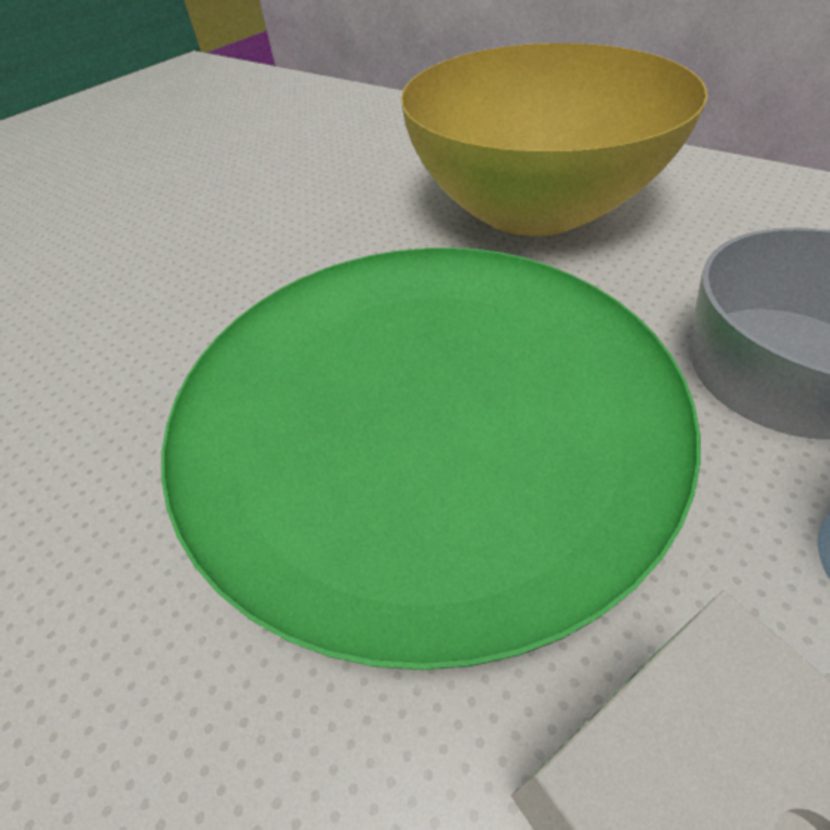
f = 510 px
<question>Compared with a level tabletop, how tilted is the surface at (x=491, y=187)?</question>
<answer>~67°</answer>
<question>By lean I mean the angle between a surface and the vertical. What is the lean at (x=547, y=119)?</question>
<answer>~38°</answer>
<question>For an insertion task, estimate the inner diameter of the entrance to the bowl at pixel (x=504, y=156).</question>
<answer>~7.7 inches</answer>
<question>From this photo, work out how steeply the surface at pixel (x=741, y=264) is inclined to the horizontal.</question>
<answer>~79°</answer>
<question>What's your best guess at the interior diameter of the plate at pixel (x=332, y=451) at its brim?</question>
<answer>~9.9 inches</answer>
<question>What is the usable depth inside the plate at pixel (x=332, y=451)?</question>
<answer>~0.8 inches</answer>
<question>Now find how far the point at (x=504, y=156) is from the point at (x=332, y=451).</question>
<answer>~7.5 inches</answer>
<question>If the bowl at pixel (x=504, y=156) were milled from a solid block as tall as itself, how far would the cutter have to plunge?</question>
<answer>~3.0 inches</answer>
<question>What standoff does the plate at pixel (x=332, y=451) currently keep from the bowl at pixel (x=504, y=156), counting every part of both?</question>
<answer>~1.1 inches</answer>
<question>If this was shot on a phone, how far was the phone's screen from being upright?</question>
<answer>~50°</answer>
